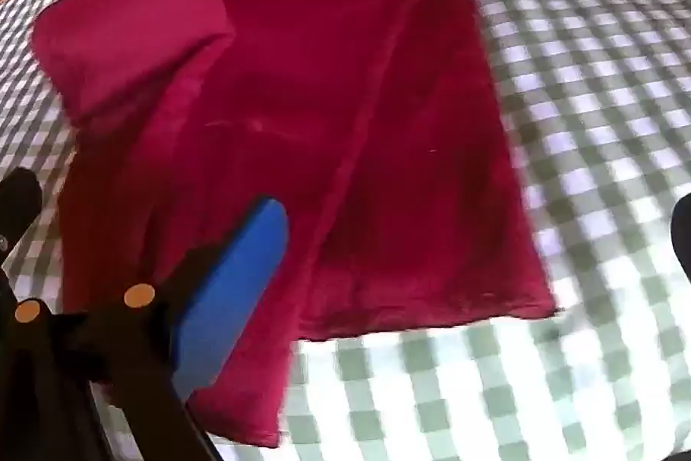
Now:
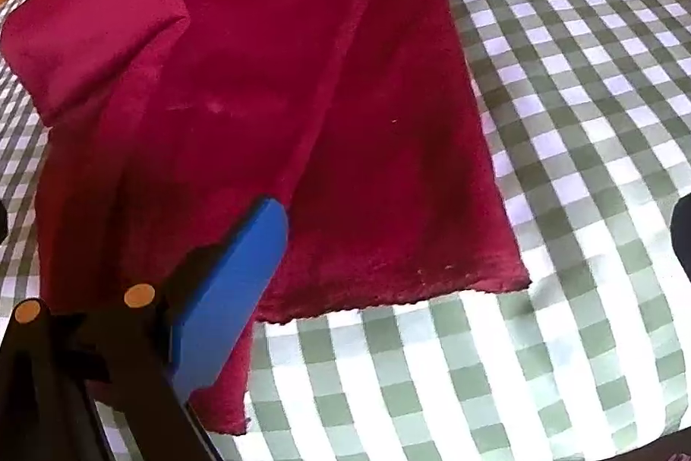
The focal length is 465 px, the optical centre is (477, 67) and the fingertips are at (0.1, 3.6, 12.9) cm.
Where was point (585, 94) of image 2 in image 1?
[611, 134]
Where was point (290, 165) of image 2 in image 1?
[331, 188]
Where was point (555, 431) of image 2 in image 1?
[574, 448]
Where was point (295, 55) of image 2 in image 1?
[329, 76]
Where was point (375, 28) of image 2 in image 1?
[409, 56]
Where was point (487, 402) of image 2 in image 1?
[512, 421]
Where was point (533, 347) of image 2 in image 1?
[559, 370]
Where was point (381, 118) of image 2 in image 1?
[419, 147]
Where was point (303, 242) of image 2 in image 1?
[343, 265]
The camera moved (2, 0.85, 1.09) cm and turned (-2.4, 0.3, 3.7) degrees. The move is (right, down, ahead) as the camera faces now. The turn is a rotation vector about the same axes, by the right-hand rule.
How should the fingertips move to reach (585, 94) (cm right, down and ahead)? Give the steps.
Same point in image 1: (611, 134)
Lens distortion: too large to triangulate
Depth ≈ 25.5 cm
Right of the camera = (x - centre x) · depth / focal length = (585 - 477) · 25.5 / 465 = 5.9 cm
Down from the camera = (y - centre y) · depth / focal length = (94 - 67) · 25.5 / 465 = 1.5 cm
Offset = (right, down, depth) - fingertips = (5.9, 1.5, 25.5) - (0.1, 3.6, 12.9) = (5.8, -2.1, 12.6) cm
Would closing now pinch that exact spot? no
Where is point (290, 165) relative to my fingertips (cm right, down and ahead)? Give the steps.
Same point in image 1: (331, 188)
Lens distortion: too large to triangulate
Depth ≈ 22.7 cm
Right of the camera ≈ -9.8 cm
Down from the camera ≈ 5.2 cm
Offset = (right, down, depth) - fingertips = (-9.8, 5.2, 22.7) - (0.1, 3.6, 12.9) = (-9.9, 1.6, 9.8) cm
Would closing now pinch that exact spot? no
